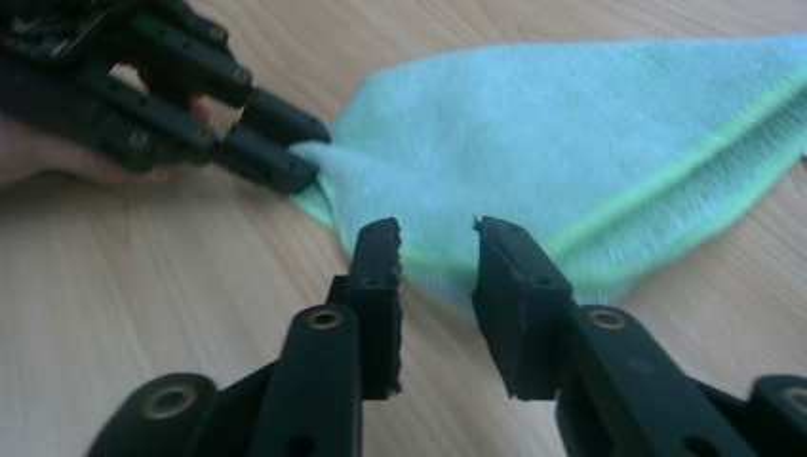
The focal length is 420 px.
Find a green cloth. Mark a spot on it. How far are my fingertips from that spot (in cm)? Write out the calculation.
Where the fingertips would meet: at (435, 252), depth ≈ 11.2 cm
Green cloth: at (611, 143), depth ≈ 17.4 cm
Forward = object depth - fingertip depth = 17.4 - 11.2 = 6.2 cm
Right of the fingertips ≈ 7.9 cm
Down from the fingertips ≈ -4.2 cm
Distance = √(forward² + right² + down²) = √(6.2² + 7.9² + (-4.2)²) = 10.9 cm
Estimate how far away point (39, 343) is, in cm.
18.4
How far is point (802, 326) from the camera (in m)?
0.135
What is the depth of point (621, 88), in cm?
18.4
